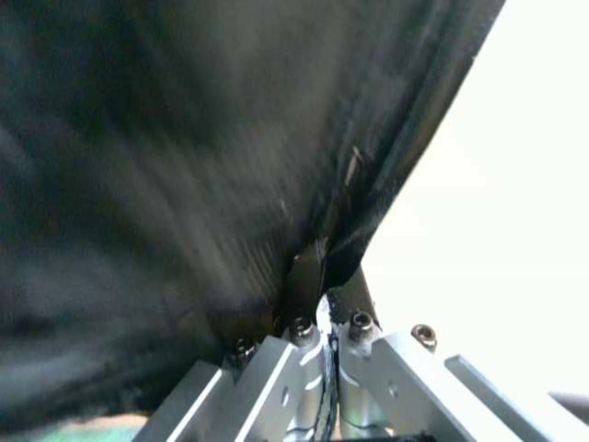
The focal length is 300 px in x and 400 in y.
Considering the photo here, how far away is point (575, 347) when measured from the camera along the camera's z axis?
38.4 centimetres

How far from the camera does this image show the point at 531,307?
0.385 meters

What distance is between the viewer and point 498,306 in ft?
1.307

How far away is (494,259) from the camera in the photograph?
0.384 meters

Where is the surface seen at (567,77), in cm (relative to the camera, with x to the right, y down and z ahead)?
(27.8, -11.0, 30.4)

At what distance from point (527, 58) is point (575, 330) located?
26.8cm

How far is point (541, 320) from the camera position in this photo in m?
0.386

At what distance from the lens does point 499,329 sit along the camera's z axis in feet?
1.335

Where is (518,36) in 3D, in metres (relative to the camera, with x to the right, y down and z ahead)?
(0.228, -0.141, 0.302)

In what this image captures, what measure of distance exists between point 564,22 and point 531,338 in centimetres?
28.9

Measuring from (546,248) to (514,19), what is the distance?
8.07 inches

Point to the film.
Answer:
(184, 153)

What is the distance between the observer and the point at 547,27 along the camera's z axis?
0.294 meters

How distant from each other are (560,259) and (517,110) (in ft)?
0.498

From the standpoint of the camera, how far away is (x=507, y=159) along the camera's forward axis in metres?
0.344
